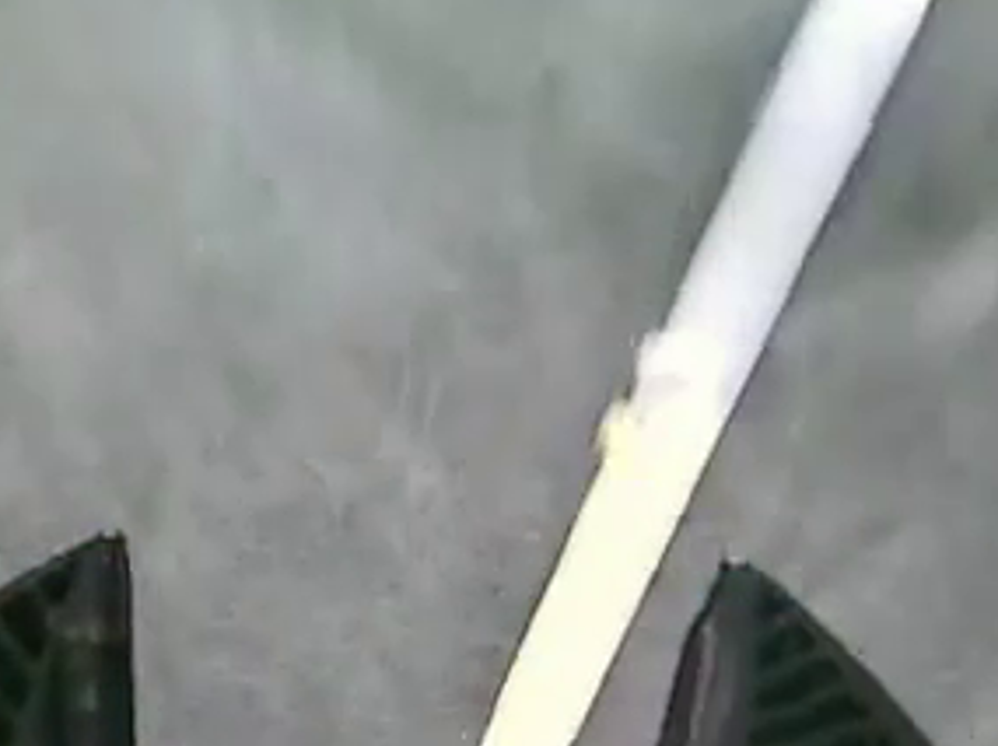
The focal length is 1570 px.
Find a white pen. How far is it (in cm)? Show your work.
Position in the image: (737, 309)
Opposite edges: (675, 302), (766, 346)
Apparent size = √((766 − 675)² + (346 − 302)²) = 101 px
True size ≈ 1.3 cm
Distance = focal length × true size / apparent size = 1570 × 1.3 / 101 = 20.2 cm
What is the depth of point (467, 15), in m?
0.191
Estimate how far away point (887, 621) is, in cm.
22.7
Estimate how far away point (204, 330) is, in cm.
20.8
